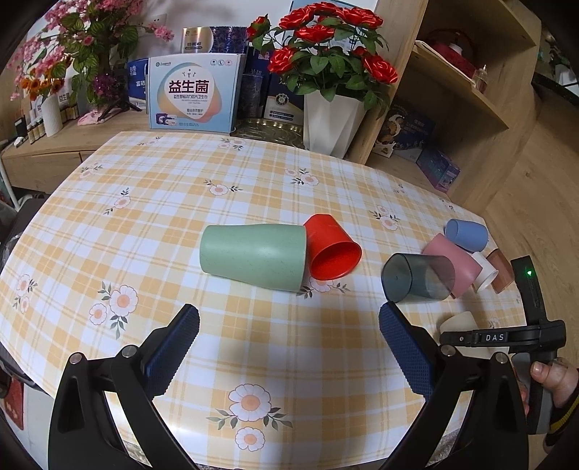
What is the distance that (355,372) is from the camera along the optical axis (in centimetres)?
20.3

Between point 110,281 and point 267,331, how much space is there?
0.650ft

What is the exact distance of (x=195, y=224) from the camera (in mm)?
292

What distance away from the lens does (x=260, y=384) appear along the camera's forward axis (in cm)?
17.9

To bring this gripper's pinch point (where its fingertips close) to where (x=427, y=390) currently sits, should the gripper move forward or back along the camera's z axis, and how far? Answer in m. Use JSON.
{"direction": "back", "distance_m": 0.076}

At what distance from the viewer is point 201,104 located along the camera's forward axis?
19.55 inches

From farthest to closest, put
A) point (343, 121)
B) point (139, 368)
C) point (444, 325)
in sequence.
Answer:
point (343, 121) → point (444, 325) → point (139, 368)

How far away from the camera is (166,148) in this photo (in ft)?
1.36

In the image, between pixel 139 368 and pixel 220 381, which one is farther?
pixel 220 381

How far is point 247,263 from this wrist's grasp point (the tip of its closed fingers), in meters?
0.09

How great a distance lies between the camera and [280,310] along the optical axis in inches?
9.38

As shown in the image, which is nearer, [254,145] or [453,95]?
[254,145]

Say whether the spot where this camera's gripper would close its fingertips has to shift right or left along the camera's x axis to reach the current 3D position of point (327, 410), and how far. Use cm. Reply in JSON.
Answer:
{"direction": "right", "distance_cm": 3.9}

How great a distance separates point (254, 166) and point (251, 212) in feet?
0.45

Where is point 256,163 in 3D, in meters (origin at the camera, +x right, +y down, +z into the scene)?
(-0.065, -0.155, 0.428)

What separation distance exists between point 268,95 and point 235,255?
0.65 m

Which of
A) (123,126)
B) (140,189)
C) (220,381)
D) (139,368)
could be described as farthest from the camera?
(123,126)

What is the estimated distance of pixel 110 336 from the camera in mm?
163

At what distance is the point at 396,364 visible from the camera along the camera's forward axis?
214mm

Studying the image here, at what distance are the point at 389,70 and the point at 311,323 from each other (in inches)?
18.31

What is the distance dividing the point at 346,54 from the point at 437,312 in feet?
1.62

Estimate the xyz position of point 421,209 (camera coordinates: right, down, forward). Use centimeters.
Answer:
(33.0, -7.7, 47.8)

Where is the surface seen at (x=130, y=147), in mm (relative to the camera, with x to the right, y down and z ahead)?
(-375, -220, 396)

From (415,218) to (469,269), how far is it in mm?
195

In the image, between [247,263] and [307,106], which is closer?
[247,263]

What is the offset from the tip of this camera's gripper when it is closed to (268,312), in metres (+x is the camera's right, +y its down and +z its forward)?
(-0.022, 0.044, 0.102)

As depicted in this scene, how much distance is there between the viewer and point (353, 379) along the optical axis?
19.7 centimetres
